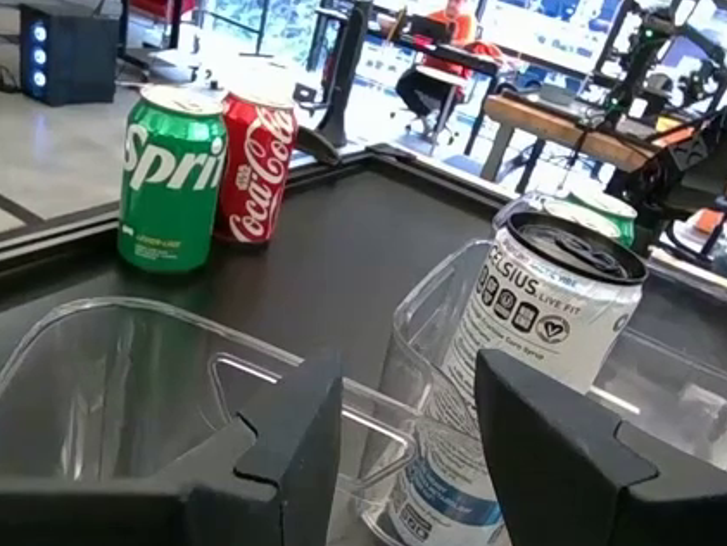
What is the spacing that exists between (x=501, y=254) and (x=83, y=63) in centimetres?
426.8

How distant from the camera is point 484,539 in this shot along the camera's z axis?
0.805 feet

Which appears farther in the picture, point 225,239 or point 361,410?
point 225,239

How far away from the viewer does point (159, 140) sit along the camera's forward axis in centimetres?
37.7

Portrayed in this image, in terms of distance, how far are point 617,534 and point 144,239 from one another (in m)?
0.407

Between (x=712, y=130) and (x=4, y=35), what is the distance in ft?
15.596

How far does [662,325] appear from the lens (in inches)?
23.46

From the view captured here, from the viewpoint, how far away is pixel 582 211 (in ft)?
1.336

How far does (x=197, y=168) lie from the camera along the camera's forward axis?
39.6 centimetres

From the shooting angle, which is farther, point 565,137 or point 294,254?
point 565,137

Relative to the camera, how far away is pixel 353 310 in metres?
0.465

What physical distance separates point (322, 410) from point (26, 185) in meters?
3.074

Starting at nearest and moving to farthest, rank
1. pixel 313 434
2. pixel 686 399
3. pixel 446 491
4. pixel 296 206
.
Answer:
pixel 313 434
pixel 446 491
pixel 686 399
pixel 296 206

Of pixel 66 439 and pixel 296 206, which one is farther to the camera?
pixel 296 206

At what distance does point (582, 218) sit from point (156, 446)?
0.310 meters

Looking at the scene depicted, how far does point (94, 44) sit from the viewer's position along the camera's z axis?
3.734 meters

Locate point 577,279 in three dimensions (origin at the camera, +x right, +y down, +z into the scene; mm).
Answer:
(76, 2, 199)

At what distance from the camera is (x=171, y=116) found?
0.376m

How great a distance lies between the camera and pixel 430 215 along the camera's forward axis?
2.356 feet

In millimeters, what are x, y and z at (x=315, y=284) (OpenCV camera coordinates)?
(-42, 10, 487)

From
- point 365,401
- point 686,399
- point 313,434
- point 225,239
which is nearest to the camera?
point 313,434

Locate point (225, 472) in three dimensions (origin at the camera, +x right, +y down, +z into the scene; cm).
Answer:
(-1.5, 2.2, 6.0)

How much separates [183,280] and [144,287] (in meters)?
0.033
